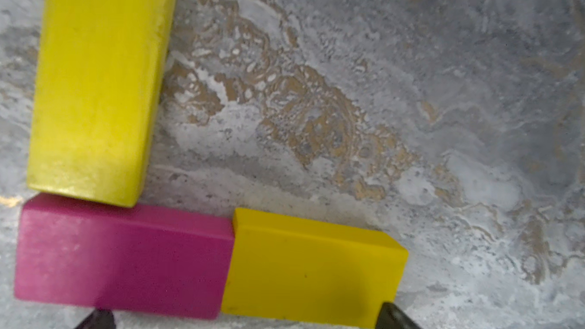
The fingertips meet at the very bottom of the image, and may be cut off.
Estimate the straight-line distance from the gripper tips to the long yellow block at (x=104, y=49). ~3.5 inches
